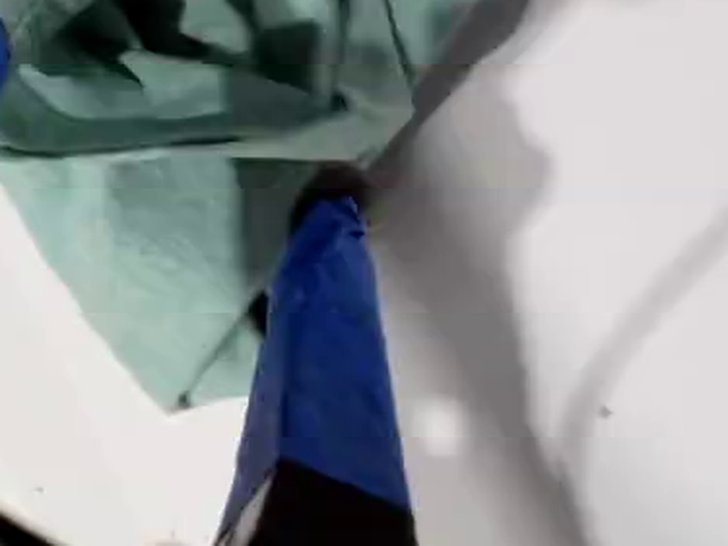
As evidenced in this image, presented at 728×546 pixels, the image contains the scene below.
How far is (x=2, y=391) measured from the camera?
337 millimetres

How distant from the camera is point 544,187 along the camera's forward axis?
0.889 feet

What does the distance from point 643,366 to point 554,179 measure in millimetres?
58

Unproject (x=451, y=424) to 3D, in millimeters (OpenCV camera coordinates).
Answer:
(26, 46, 293)

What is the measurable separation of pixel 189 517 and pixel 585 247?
16.0 cm

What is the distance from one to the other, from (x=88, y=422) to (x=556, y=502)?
0.521 feet

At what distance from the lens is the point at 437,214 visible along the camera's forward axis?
0.912 ft

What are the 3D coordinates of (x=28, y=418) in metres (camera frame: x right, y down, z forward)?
(-0.121, 0.052, 0.336)

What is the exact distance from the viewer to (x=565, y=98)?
10.42 inches

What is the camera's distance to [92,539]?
13.29 inches

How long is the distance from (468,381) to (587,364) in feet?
0.113

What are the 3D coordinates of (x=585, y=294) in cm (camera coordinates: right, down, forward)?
(6.2, 0.6, 27.4)

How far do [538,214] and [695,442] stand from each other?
75 mm

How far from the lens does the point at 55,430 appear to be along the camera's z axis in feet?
1.095

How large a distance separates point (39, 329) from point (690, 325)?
0.690ft

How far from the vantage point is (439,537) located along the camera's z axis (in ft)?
0.980

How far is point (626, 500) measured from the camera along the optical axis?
0.283m

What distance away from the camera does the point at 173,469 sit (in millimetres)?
323
